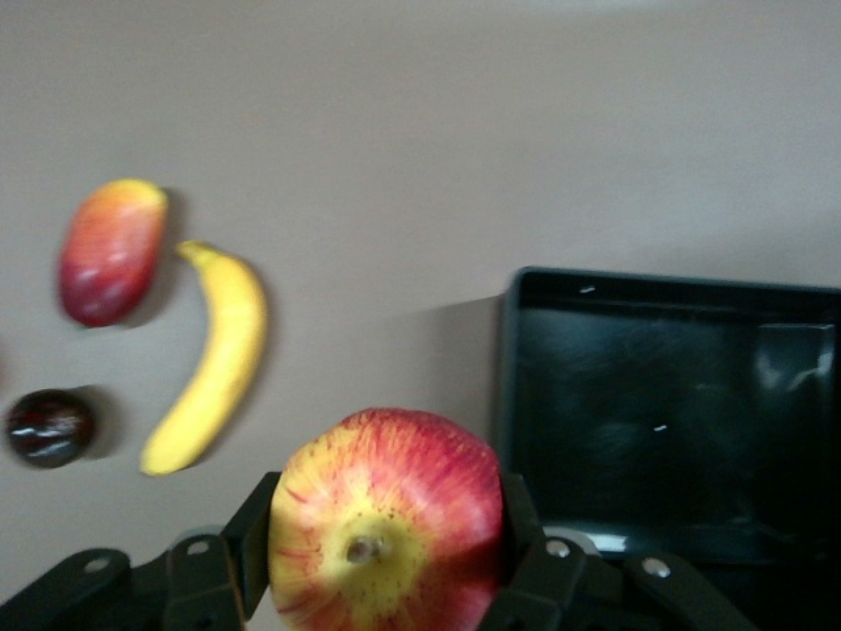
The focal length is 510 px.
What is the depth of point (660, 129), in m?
0.45
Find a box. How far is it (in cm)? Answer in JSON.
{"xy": [670, 409], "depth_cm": 43.9}
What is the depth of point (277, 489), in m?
0.14
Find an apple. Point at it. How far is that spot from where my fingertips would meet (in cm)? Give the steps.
Where the fingertips would meet: at (392, 513), depth ≈ 16.4 cm
Apple: at (386, 521), depth ≈ 12.2 cm
Ahead = object depth - fingertip depth = 12.2 - 16.4 = -4.2 cm
Right of the fingertips ≈ 0.1 cm
Down from the fingertips ≈ -1.4 cm
Distance = sqrt(ahead^2 + right^2 + down^2) = sqrt((-4.2)^2 + 0.1^2 + (-1.4)^2) = 4.4 cm
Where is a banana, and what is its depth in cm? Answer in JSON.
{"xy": [212, 359], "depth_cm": 39.2}
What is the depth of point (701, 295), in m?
0.39
